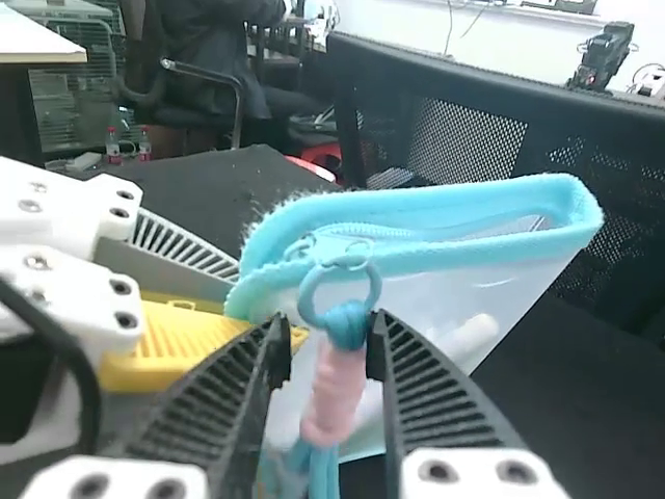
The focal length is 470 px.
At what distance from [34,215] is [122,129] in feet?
8.256

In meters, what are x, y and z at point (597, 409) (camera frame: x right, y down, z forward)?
(0.201, 0.122, 0.351)

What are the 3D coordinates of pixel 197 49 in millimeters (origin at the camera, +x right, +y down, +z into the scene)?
(-409, -619, 1505)

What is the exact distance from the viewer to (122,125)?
2.390m

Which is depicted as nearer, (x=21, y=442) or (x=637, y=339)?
(x=21, y=442)

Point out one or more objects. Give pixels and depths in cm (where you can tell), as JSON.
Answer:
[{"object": "pink-and-blue pull cord", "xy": [330, 379]}, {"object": "pouch", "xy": [446, 260], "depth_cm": 15.7}, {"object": "zipper ring", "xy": [336, 287]}]

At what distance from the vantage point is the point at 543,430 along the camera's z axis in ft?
1.077

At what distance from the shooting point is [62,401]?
0.106 metres

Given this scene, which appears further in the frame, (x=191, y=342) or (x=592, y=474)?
(x=592, y=474)

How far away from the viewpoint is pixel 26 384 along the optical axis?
10.0 cm

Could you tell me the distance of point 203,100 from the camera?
62.20 inches

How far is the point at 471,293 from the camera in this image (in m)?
0.179

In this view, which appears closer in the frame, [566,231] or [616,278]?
[566,231]

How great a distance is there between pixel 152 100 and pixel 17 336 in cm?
160.8

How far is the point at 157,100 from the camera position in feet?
5.071

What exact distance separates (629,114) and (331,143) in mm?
1273

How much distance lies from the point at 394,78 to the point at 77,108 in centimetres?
222.5

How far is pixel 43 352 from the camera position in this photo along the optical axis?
3.79 inches
